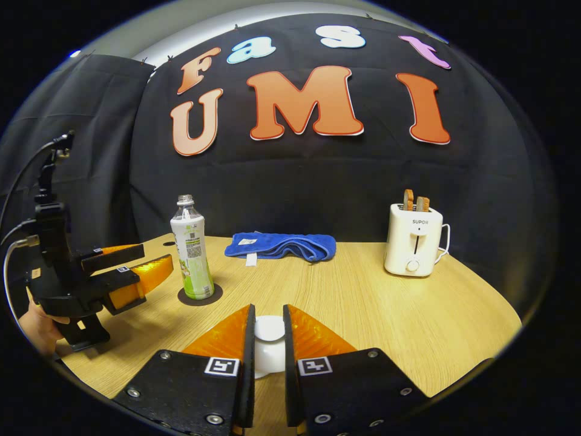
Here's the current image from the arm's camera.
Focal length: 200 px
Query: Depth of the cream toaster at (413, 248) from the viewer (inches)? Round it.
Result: Its depth is about 14 inches.
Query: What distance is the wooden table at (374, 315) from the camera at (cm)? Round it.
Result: Maybe 26 centimetres.
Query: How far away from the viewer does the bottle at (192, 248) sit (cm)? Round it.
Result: Its depth is about 29 centimetres.
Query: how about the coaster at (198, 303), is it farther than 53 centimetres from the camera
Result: no
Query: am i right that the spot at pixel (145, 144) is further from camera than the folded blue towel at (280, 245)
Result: yes
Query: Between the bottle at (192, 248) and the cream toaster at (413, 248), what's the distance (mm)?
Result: Somewhere around 430 millimetres.
